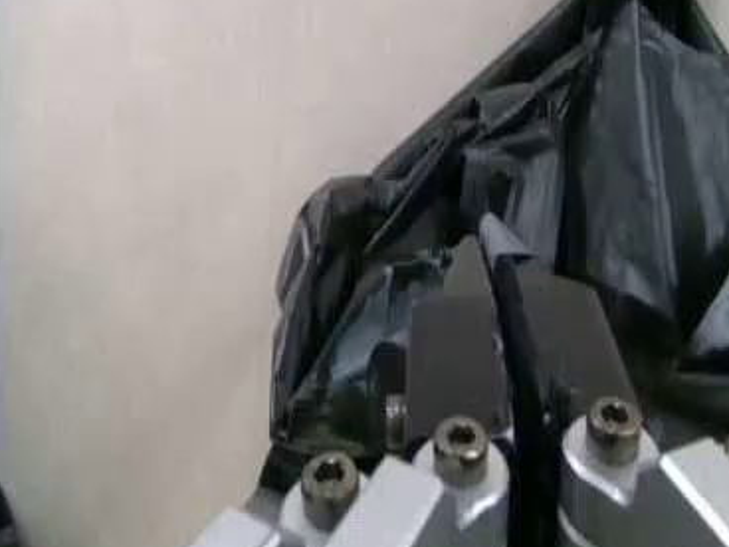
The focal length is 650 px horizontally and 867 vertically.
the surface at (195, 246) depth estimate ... 576 millimetres.
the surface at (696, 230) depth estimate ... 308 millimetres.
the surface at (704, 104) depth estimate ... 320 millimetres.
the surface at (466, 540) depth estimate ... 78 millimetres.
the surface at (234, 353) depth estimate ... 567 millimetres.
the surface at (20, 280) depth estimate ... 694 millimetres.
